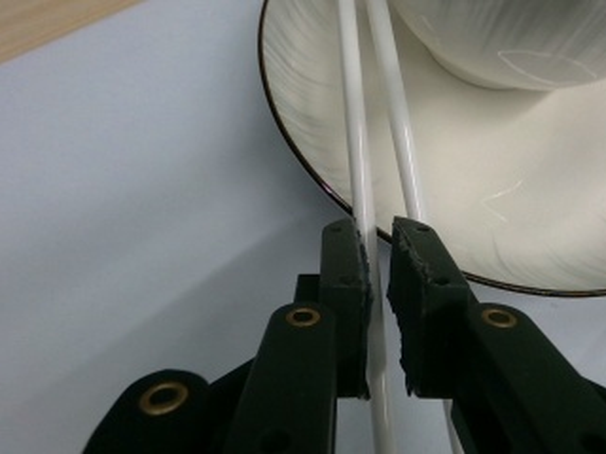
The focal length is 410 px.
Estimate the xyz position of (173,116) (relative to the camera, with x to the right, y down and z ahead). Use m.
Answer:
(-0.050, -0.043, 0.165)

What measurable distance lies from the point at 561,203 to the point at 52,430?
185 millimetres

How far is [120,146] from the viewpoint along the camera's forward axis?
0.522 ft

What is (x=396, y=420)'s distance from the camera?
125mm

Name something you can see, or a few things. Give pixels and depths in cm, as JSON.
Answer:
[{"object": "white ribbed saucer", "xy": [542, 207], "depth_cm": 14.8}]

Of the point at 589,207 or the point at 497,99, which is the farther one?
the point at 497,99

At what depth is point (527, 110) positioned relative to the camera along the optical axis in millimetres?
166

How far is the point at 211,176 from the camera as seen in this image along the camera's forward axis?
15.5cm

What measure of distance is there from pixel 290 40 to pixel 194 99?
4.5 cm

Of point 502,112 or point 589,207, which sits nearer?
point 589,207

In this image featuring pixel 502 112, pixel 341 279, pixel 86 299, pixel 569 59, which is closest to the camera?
pixel 341 279

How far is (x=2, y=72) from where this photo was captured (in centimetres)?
16.9

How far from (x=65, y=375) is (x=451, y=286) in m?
0.119

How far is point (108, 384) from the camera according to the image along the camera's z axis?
0.129 meters

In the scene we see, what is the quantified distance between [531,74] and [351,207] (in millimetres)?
78

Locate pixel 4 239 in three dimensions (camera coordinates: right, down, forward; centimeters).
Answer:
(-9.9, 0.4, 14.6)

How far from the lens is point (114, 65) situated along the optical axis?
0.566 ft

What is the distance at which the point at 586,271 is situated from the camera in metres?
0.123
